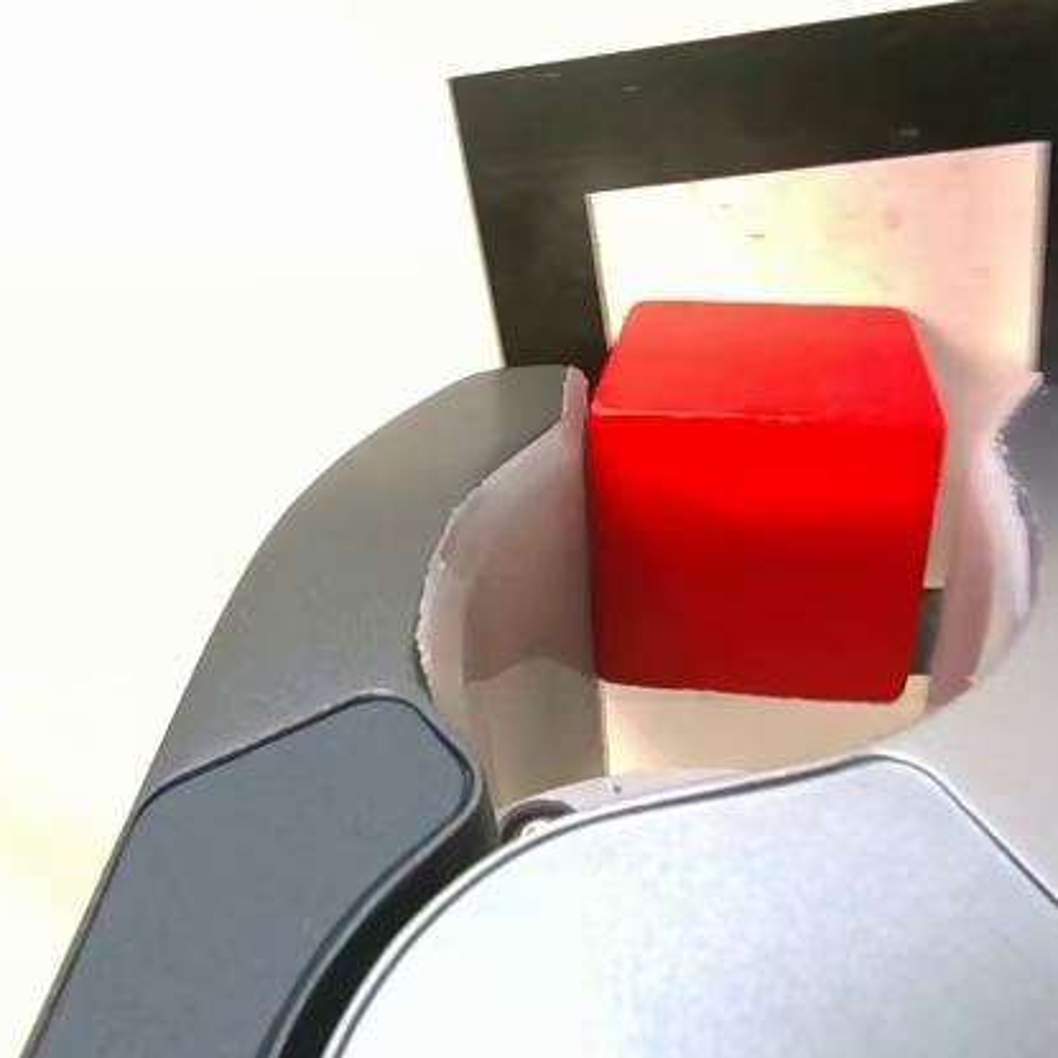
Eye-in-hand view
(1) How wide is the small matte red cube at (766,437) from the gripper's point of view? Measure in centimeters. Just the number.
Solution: 3.9
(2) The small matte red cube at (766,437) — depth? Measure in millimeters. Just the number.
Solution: 113
